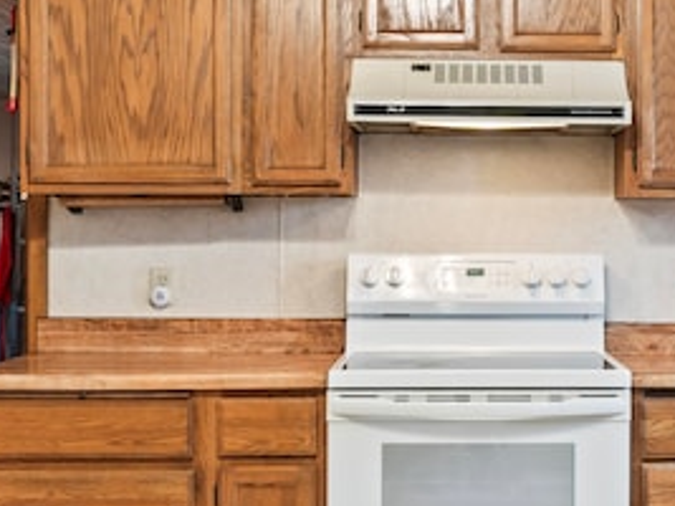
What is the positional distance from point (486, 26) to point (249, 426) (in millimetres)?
1259

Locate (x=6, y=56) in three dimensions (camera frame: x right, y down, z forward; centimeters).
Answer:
(-177, -106, 628)

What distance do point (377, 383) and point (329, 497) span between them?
307mm

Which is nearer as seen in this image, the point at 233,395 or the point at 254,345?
the point at 233,395

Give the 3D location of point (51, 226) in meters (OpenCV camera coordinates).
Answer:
(-0.84, -0.08, 3.45)

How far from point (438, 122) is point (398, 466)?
924 millimetres

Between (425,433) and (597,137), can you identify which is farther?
(597,137)

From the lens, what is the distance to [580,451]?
266cm

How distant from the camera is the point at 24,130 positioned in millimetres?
3156

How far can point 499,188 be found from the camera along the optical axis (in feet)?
10.7

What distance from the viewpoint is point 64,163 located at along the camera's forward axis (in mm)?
3145

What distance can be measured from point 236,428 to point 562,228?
1.14 m

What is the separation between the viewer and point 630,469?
2.68m

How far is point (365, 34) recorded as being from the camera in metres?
3.07

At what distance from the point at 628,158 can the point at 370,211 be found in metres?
0.79

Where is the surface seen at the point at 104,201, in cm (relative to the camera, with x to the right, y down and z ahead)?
(-65, -15, 324)

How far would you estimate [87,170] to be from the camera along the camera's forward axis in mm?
3136

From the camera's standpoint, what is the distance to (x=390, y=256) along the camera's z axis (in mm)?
3183

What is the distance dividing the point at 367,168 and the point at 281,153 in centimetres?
34

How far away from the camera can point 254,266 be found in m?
3.37
